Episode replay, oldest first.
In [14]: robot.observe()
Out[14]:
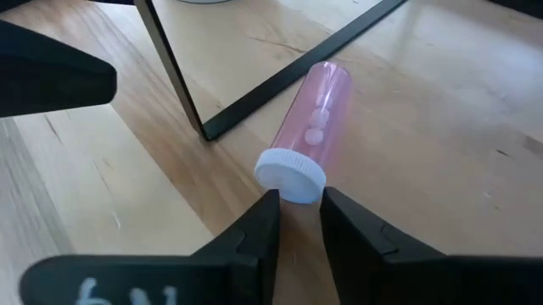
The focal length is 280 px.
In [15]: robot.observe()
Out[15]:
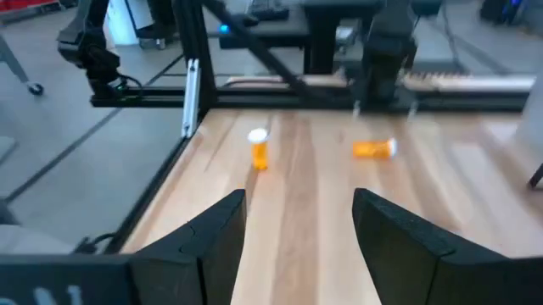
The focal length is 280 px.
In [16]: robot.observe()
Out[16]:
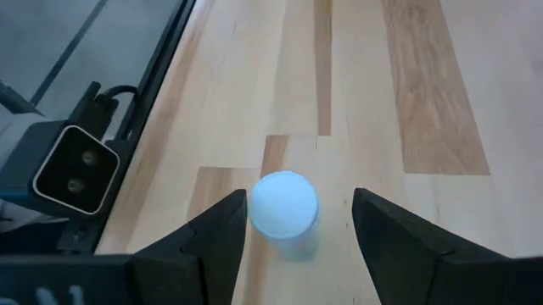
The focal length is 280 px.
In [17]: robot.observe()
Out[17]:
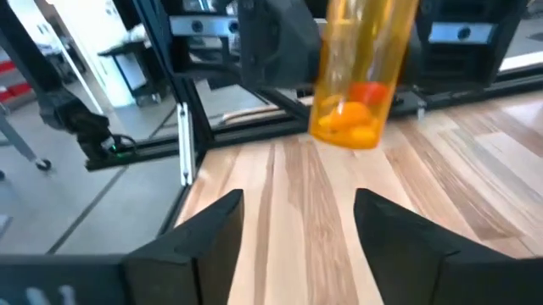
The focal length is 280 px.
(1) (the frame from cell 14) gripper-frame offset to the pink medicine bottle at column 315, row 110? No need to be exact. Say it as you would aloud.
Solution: Right by one centimetre, up by three centimetres, forward by one centimetre
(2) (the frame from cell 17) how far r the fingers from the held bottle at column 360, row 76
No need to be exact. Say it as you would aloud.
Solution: Five centimetres
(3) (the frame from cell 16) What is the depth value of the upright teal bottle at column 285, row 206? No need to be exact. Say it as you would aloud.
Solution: Ten centimetres
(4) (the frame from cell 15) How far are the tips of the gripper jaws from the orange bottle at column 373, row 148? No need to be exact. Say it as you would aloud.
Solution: Thirty-six centimetres
